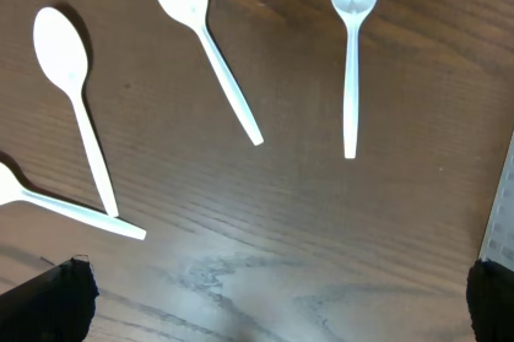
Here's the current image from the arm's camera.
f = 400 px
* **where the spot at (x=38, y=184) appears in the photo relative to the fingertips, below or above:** above
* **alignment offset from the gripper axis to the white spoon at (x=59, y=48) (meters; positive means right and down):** (-0.168, -0.002)
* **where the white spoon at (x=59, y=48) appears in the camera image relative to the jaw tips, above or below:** above
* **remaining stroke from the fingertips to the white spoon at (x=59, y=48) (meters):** 0.235
